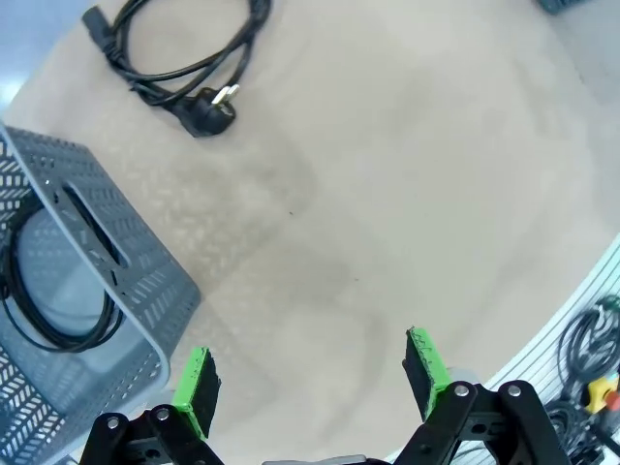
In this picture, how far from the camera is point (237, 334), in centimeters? 31.8 centimeters.
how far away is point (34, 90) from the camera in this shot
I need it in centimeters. 25.1 centimeters.
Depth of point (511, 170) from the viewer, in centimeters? 30.7 centimeters.
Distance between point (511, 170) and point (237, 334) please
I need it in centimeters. 31.2 centimeters.
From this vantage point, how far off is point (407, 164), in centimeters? 29.8 centimeters.
